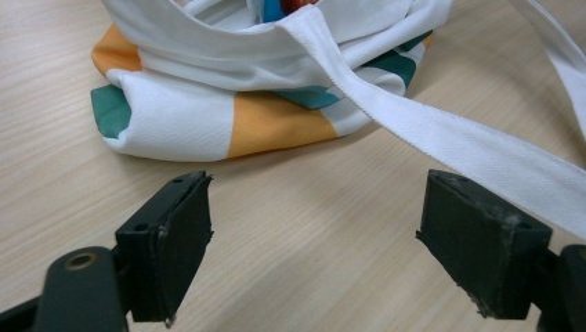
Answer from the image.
Operator: Please tell me the depth of point (161, 97) as seen from the camera. In m, please. No need to be exact.
Robot: 0.15
Operator: is the crumpled tote bag at (209, 116) closer than 0.06 meters to the camera
(yes/no)
Robot: No.
Operator: Quick one: depth of point (162, 192) (m)? No need to be exact.
Robot: 0.08
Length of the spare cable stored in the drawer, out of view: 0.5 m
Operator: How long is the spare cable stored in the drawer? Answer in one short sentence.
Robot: The spare cable is 0.5 m long.
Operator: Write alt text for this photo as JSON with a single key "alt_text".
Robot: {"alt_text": "A white fabric bag with orange and green patches lies on a pale wood-grain surface in front of two gripper fingers."}
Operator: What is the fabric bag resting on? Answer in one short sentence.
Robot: The bag is resting on a light wood-grain surface.
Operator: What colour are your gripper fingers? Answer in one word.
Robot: Black
Operator: What's the distance from my viewpoint to point (257, 249) (m)? No need to be exact.
Robot: 0.15
